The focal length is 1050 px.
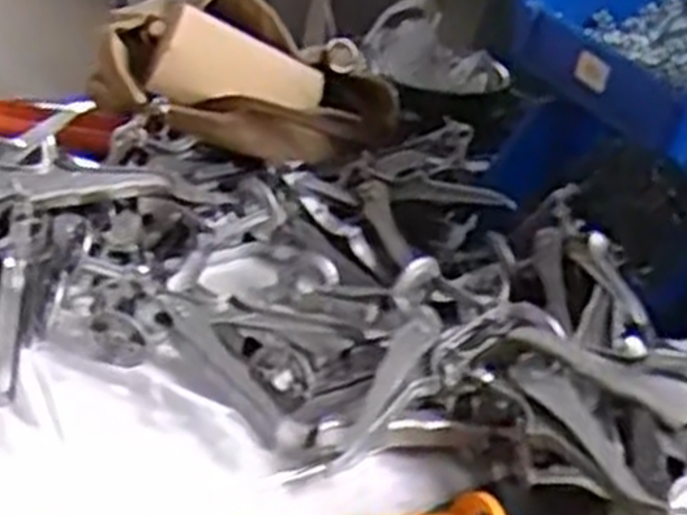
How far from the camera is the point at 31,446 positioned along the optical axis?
0.576 meters

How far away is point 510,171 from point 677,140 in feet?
0.626

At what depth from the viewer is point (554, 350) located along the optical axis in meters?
0.618

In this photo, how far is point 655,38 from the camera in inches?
30.32

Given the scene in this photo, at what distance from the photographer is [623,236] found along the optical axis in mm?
798

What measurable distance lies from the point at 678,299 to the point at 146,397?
1.125 feet

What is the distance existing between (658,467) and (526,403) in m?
0.075

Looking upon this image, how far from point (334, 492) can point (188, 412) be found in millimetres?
98

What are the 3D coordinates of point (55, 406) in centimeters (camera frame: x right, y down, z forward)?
(-16.7, 8.6, 60.0)

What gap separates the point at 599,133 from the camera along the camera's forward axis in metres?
0.815

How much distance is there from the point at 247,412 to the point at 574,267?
0.246 meters

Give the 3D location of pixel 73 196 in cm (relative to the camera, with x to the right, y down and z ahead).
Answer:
(-19.2, -4.3, 72.9)

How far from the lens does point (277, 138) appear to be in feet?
2.806

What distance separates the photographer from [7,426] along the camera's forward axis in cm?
58.0

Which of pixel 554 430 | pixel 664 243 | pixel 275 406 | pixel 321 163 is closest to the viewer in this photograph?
pixel 554 430

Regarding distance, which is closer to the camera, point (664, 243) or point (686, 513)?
point (686, 513)

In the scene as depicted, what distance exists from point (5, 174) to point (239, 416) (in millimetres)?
250

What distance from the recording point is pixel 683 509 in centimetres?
52.9

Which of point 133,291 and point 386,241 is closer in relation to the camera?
point 133,291

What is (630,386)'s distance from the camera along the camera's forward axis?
1.970 feet

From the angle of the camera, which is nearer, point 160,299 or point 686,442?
point 686,442

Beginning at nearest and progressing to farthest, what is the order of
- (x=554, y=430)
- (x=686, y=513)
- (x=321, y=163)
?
(x=686, y=513), (x=554, y=430), (x=321, y=163)

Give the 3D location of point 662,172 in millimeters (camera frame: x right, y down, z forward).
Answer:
(229, -62, 772)
